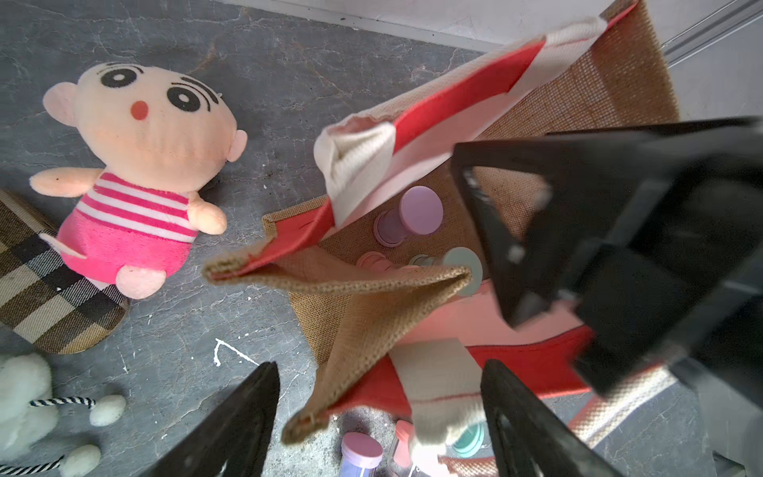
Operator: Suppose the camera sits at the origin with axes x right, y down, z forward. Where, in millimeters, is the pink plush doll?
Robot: (-173, -76, 205)
